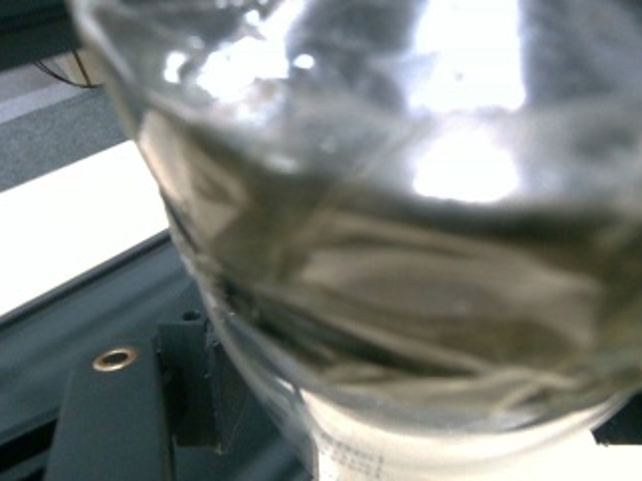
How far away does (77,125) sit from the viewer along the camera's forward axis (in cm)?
140.9

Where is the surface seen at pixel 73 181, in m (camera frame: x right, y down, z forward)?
(-0.202, -0.049, 0.370)

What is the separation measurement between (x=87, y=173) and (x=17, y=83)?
147.6 cm

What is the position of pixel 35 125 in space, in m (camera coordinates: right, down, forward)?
(-0.876, -0.355, 1.394)

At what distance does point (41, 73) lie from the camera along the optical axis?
5.099 feet

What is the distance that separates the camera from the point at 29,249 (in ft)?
1.084

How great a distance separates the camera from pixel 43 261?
1.065 feet

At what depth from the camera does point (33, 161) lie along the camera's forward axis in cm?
130.0

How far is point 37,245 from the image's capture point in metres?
0.333

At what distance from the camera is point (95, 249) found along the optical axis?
0.332m

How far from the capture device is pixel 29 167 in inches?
50.55

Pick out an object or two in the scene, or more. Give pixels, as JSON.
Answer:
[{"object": "glass jar", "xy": [452, 219]}]
